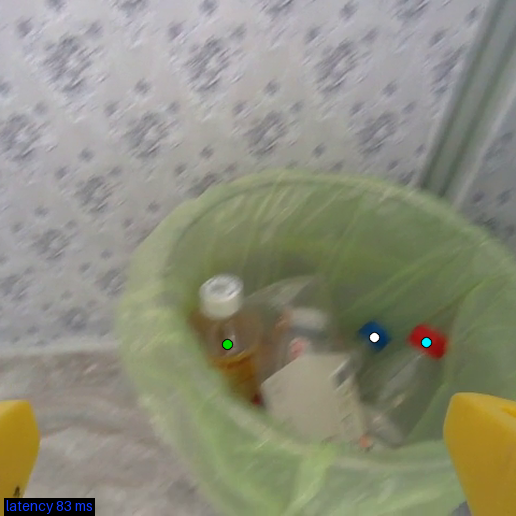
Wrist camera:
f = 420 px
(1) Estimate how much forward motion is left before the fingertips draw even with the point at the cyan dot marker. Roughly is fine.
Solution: Roughly 9 inches ahead of the tips.
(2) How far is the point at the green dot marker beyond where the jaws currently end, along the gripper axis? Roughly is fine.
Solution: About 7 inches.
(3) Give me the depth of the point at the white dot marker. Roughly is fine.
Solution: The camera is 17 inches from the point at the white dot marker.
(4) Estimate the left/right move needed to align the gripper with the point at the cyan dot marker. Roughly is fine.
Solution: 6 inches right to line up with the point at the cyan dot marker.
